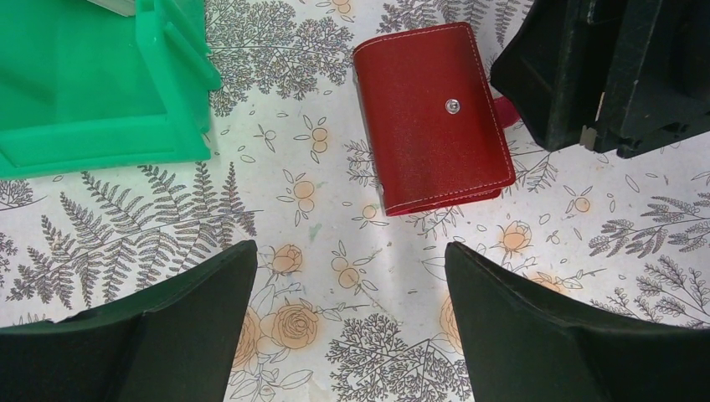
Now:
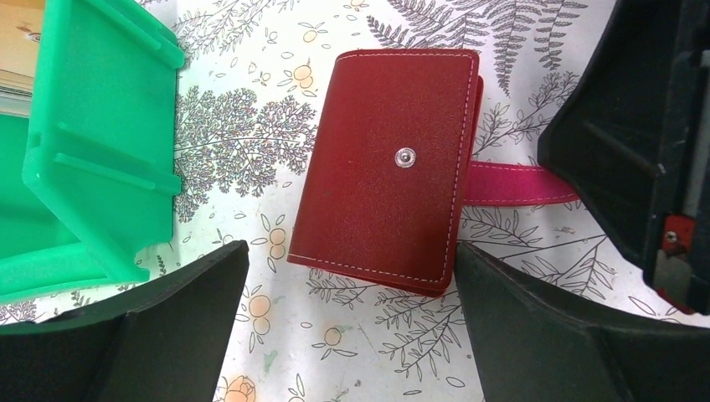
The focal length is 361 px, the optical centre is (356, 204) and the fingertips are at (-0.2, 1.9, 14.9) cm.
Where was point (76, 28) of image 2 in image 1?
out of view
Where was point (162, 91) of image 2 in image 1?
out of view
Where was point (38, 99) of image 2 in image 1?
out of view
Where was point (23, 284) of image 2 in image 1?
[63, 154]
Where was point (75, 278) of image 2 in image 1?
[132, 151]
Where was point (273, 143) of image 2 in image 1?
[313, 56]
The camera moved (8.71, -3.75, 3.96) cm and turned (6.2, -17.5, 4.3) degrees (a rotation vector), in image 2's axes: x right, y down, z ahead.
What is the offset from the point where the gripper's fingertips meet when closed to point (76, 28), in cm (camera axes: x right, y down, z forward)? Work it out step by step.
In image 1: out of view, so can't triangulate
Depth ≈ 17.2 cm
Right of the camera ≈ -13.5 cm
Down from the camera ≈ -8.5 cm
Offset = (right, down, depth) - fingertips = (-13.5, -8.5, 17.2) - (-0.2, 1.9, 14.9) = (-13.3, -10.4, 2.3) cm
Would the fingertips close on that exact spot? no
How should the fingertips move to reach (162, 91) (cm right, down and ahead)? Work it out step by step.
In image 1: out of view, so can't triangulate
Depth ≈ 22.7 cm
Right of the camera = (x - centre x) · depth / focal length = (162 - 356) · 22.7 / 361 = -12.2 cm
Down from the camera = (y - centre y) · depth / focal length = (91 - 204) · 22.7 / 361 = -7.1 cm
Offset = (right, down, depth) - fingertips = (-12.2, -7.1, 22.7) - (-0.2, 1.9, 14.9) = (-12.0, -9.0, 7.8) cm
Would the fingertips close on that exact spot? no
